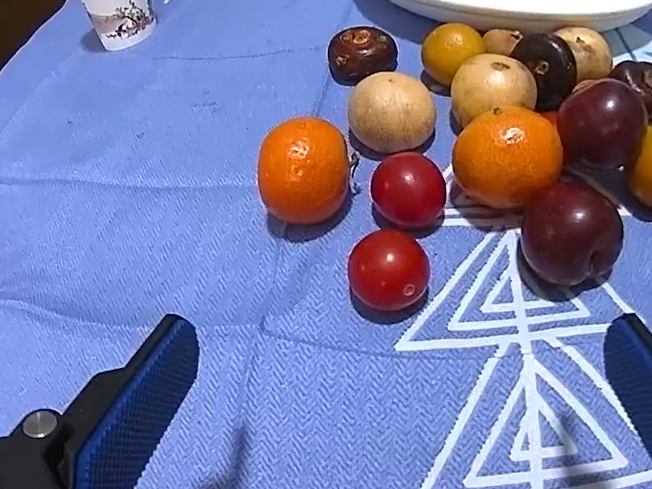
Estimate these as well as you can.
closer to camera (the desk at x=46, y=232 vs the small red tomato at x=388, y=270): small red tomato
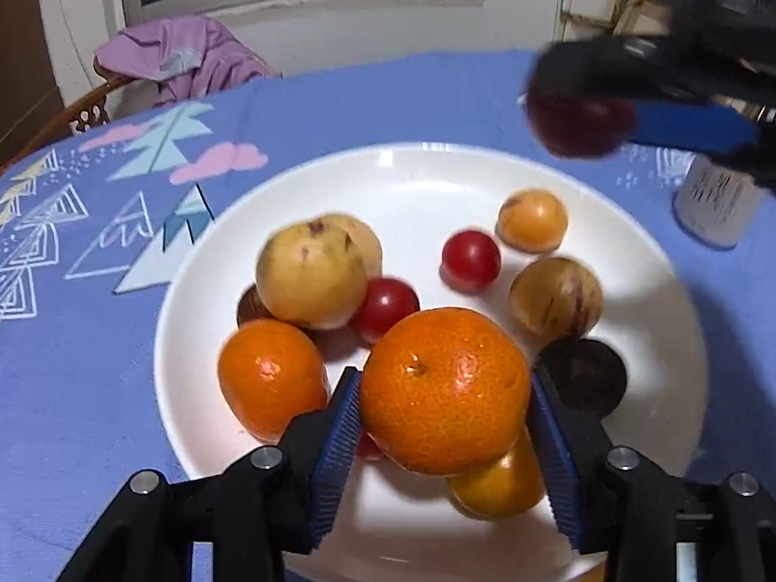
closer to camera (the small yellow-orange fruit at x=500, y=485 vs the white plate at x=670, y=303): small yellow-orange fruit
